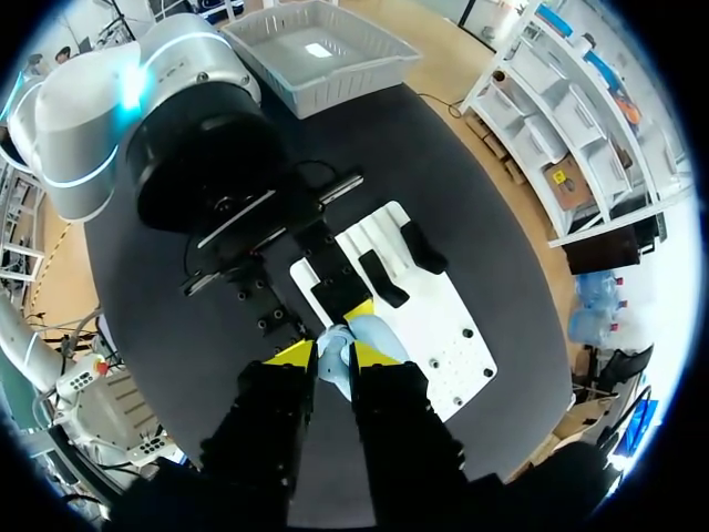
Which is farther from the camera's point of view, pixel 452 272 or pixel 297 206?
pixel 452 272

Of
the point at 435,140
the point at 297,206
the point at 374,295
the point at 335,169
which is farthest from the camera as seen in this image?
the point at 435,140

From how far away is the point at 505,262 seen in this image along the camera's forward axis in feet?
0.963

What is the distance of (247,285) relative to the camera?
0.128 meters

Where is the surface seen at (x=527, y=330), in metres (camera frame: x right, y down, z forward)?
(0.307, 0.119, 0.280)

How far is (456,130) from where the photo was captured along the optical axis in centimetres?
122.7

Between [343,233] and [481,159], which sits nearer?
[343,233]

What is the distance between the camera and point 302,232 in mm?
126

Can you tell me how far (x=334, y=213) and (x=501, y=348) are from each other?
12.36 inches

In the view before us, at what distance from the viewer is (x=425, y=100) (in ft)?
4.103

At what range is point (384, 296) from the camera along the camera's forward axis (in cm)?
24.2

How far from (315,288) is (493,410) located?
0.346m

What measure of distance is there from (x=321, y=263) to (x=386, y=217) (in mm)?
172

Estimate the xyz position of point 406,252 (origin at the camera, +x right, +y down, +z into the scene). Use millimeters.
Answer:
(78, -7, 275)

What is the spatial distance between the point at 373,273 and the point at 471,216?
0.180 m

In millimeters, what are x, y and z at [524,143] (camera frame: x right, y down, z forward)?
(1119, -699, 965)

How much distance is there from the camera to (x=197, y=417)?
22.6cm

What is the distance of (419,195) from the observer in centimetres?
29.7

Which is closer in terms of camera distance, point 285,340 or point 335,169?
point 285,340

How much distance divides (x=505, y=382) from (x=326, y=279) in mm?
356

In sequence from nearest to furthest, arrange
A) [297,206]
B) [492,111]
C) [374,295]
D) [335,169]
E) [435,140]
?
[297,206] < [374,295] < [335,169] < [435,140] < [492,111]

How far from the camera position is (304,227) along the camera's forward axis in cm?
12.6

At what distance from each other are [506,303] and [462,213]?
0.502 ft
